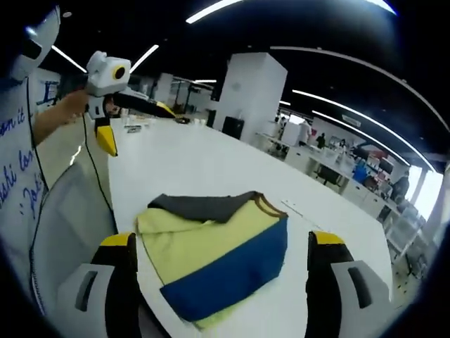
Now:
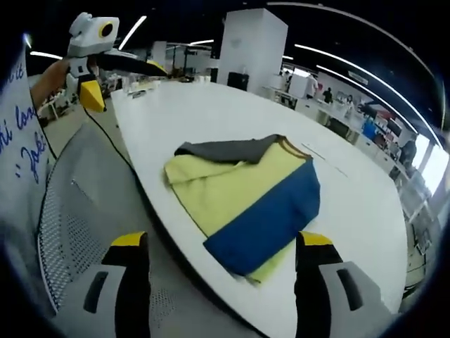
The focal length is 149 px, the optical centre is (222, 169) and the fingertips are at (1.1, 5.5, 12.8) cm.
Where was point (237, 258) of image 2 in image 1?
[189, 306]
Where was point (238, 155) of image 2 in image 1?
[207, 215]
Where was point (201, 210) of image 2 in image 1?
[163, 261]
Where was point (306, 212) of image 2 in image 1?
[264, 274]
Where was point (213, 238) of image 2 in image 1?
[170, 286]
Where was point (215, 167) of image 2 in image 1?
[184, 224]
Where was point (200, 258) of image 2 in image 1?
[155, 300]
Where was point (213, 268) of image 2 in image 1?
[165, 310]
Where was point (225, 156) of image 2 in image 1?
[194, 214]
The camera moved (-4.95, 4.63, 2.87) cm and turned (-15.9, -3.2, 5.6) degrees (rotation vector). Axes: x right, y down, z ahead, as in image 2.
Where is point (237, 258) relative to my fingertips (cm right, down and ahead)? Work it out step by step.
In image 1: (189, 306)
Lens distortion: too large to triangulate
Depth: about 19.1 cm
Right of the camera: about 2.2 cm
Down from the camera: about 13.2 cm
From the fingertips = (right, down, depth) - fingertips = (2.2, 13.2, 19.1) - (1.1, 5.5, 12.8) = (1.1, 7.7, 6.3) cm
Between the fingers? no
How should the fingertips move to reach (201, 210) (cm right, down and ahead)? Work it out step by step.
In image 1: (163, 261)
Lens distortion: too large to triangulate
Depth: about 25.6 cm
Right of the camera: about -3.7 cm
Down from the camera: about 7.4 cm
From the fingertips = (right, down, depth) - fingertips = (-3.7, 7.4, 25.6) - (1.1, 5.5, 12.8) = (-4.8, 1.9, 12.8) cm
Between the fingers? no
